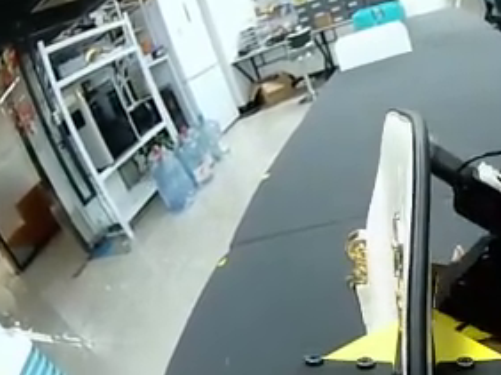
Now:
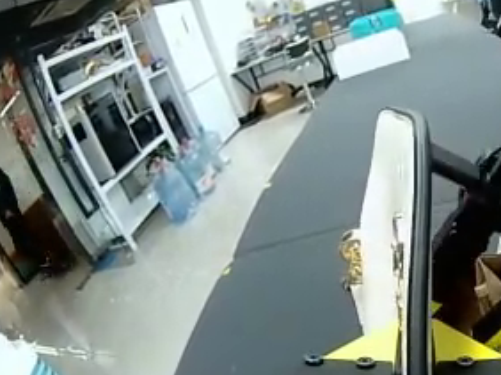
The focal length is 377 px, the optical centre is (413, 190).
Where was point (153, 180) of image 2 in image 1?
[151, 168]
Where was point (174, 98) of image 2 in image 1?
[174, 86]
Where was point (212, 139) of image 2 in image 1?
[211, 128]
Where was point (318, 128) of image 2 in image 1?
[318, 120]
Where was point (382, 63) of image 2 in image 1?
[384, 55]
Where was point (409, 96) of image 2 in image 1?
[410, 90]
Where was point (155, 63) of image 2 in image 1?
[156, 50]
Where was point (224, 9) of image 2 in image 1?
out of view
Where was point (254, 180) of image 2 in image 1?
[253, 170]
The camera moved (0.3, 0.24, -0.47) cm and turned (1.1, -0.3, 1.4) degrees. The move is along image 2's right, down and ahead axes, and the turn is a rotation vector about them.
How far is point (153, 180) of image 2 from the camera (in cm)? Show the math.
Match in image 1: (151, 168)
Lens distortion: too large to triangulate
Estimated depth ~ 278.2 cm
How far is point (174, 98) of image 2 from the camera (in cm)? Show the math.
Match in image 1: (174, 86)
Lens distortion: too large to triangulate
Estimated depth ~ 376.5 cm
